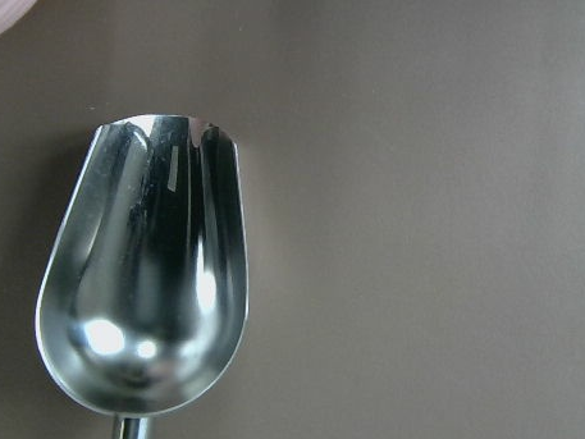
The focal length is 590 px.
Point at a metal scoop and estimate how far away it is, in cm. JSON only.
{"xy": [142, 302], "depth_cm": 29.4}
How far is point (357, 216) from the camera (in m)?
0.327
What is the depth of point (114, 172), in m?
0.294
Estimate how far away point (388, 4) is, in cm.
32.6
